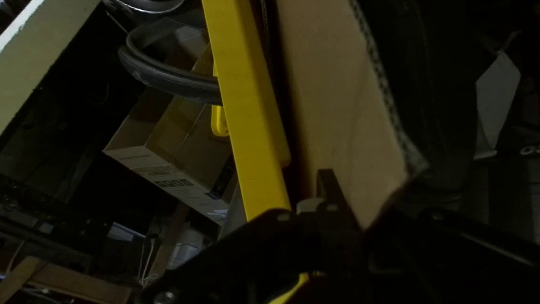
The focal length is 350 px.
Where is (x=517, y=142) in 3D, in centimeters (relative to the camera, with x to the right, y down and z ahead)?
(50.2, -1.9, 69.8)

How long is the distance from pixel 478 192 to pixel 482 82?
0.257 meters

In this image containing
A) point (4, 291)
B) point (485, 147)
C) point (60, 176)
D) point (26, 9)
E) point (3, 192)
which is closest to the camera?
point (485, 147)

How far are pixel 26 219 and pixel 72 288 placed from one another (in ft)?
1.960

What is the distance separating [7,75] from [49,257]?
4.374 feet

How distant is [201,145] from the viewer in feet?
5.309

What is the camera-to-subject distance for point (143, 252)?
2150mm

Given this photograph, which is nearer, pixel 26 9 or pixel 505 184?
pixel 26 9

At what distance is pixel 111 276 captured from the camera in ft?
6.942

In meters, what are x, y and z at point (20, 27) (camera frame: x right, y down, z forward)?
(-0.552, -0.276, 0.781)

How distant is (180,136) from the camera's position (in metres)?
1.524

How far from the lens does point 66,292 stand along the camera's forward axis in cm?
172.5

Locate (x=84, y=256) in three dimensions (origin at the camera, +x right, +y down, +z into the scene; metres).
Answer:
(-0.800, 0.451, 1.534)

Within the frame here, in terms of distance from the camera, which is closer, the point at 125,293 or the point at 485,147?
the point at 485,147

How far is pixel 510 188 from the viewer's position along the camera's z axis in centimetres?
130.5

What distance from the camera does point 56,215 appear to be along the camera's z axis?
137.6 centimetres

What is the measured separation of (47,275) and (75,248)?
346 millimetres

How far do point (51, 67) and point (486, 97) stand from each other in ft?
3.140

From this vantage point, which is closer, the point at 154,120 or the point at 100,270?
the point at 154,120

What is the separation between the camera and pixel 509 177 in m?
1.329

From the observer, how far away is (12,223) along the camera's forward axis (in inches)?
50.85

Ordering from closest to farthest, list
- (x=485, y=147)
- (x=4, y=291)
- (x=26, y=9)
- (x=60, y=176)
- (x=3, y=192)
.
(x=485, y=147), (x=26, y=9), (x=3, y=192), (x=4, y=291), (x=60, y=176)

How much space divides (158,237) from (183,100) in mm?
1098
